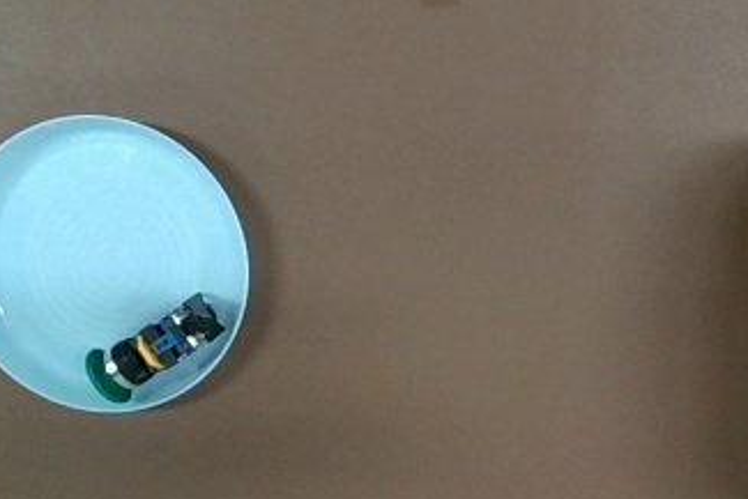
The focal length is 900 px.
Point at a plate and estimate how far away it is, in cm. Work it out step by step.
Pixel: (93, 224)
Opposite edges: (98, 116), (98, 412)
Apparent size = 412 - 116 = 296 px
Real size ≈ 18.5 cm
Depth = focal length · real size / apparent size = 900 · 18.5 / 296 = 56.2 cm
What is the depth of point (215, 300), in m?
0.56
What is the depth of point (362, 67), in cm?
54.5
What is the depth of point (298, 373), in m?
0.58
